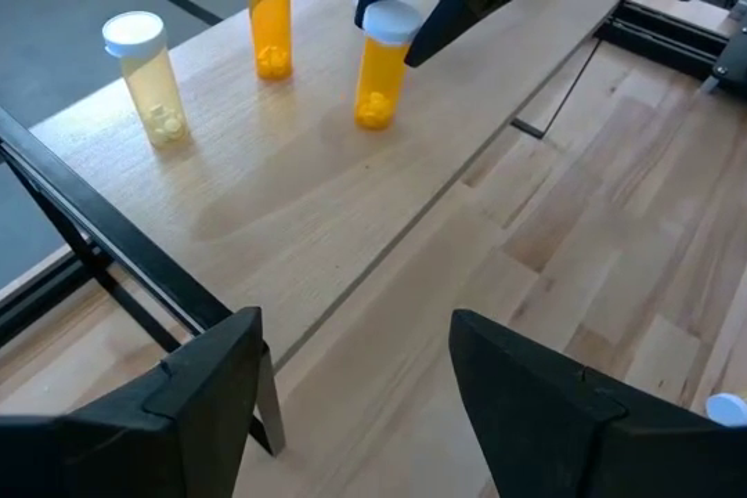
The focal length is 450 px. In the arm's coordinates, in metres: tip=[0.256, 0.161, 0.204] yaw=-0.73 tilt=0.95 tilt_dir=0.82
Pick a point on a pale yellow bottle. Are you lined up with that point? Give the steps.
Pale yellow bottle: pixel (134, 35)
Going straight down, the gripper lands at: (334, 473)
Error right in the picture ≈ -0.090 m
Error up in the picture ≈ 0.138 m
Picture right, in the arm's axes = (cos(yaw), sin(yaw)) = (cos(-0.73), sin(-0.73)) = (0.745, -0.667)
Picture up, in the arm's axes = (-sin(yaw), cos(yaw)) = (0.667, 0.745)
Move = error right × picture right + error up × picture up = -0.090 × (0.745, -0.667) + 0.138 × (0.667, 0.745) = (0.025, 0.163) m
New position = tip + move = (0.256, 0.161) + (0.025, 0.163) = (0.281, 0.324) m
Distance to move = √(0.025² + 0.163²) = 0.165 m
Lined up (within 0.02 m)? 0.165 ≥ 0.02, so no
